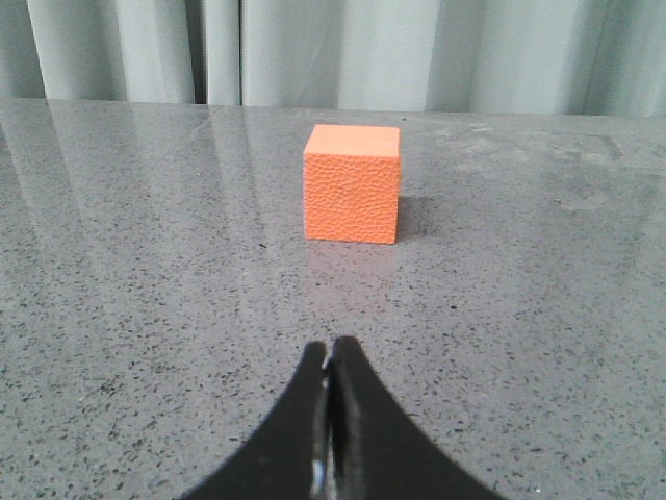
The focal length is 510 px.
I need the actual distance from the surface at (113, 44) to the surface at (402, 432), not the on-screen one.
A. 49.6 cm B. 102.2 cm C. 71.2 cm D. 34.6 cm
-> C
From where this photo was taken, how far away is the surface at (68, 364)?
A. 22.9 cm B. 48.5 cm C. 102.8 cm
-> A
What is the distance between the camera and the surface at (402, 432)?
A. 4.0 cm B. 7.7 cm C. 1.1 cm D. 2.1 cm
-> B
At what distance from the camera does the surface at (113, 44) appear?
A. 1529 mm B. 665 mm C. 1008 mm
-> B
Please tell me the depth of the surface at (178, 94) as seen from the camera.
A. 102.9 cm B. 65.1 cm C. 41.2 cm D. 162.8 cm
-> B
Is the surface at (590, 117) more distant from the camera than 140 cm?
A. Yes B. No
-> B
